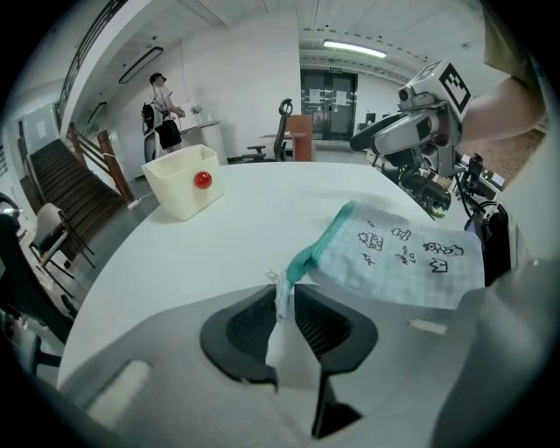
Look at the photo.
What is the true 3D distance from the spot at pixel (238, 188) to the teal zipper at (317, 251)?

9.0 inches

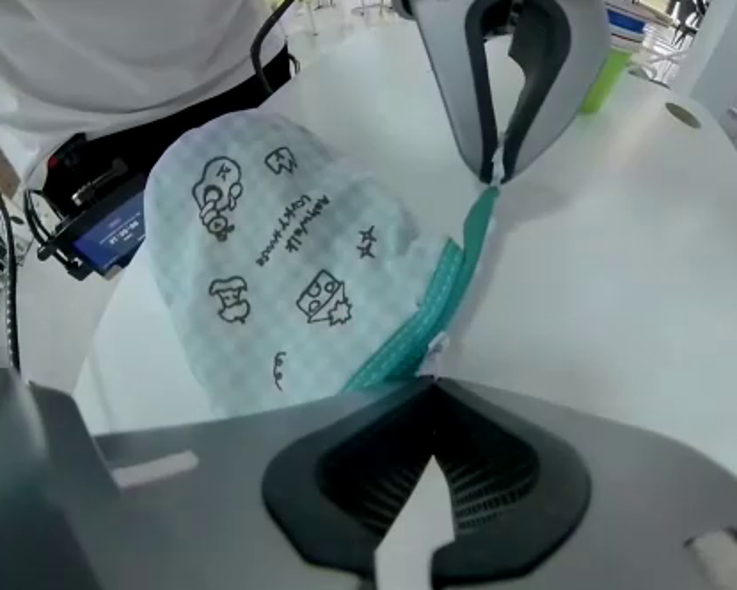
What is the true 3D distance from the teal zip at (444, 290) to the spot at pixel (208, 246)?

4.9 inches

